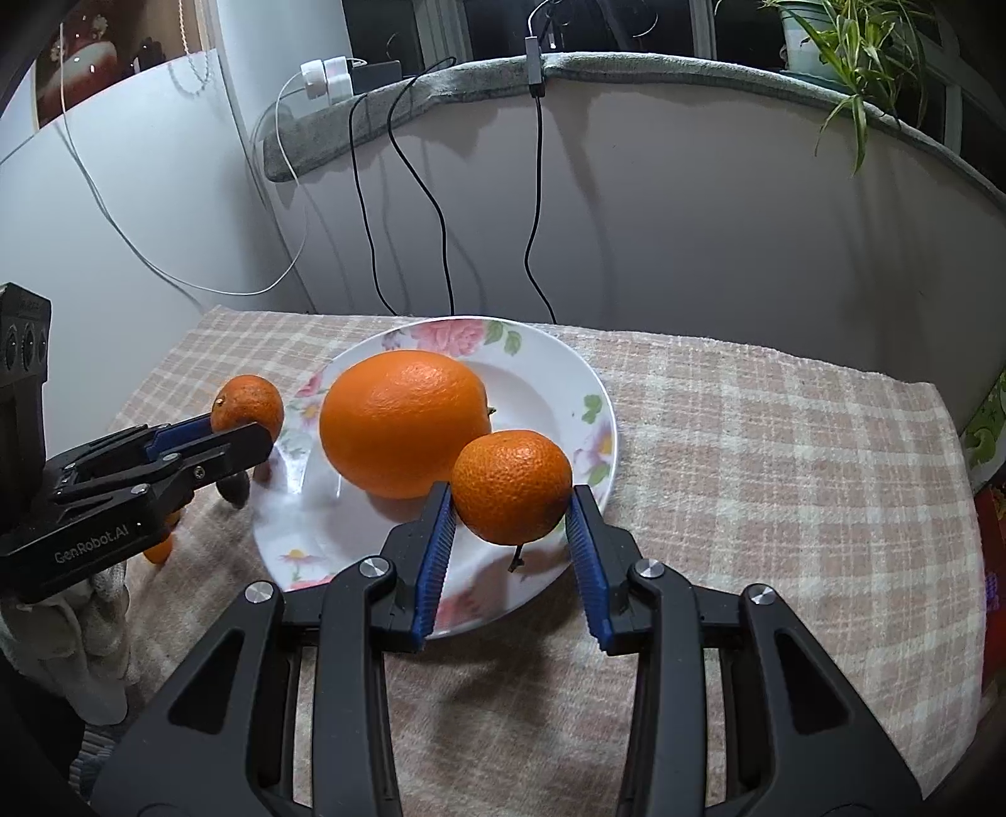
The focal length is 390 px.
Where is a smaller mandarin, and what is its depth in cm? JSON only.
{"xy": [511, 486], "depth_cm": 10.2}
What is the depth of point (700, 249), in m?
0.345
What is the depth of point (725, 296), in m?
0.368
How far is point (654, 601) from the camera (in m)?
0.067
